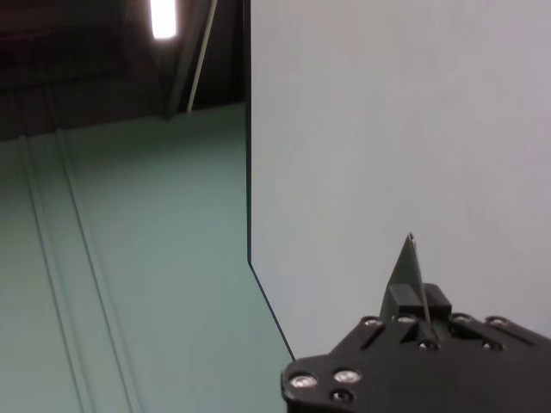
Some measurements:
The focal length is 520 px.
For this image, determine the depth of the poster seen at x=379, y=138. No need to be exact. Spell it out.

three hundred sixty-eight millimetres

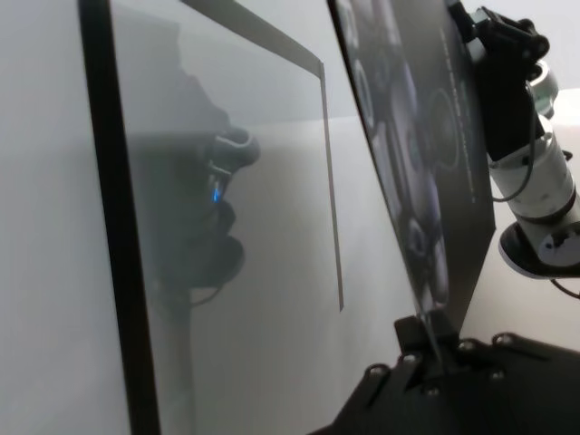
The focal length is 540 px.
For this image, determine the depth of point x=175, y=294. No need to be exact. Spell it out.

two hundred ninety-six millimetres

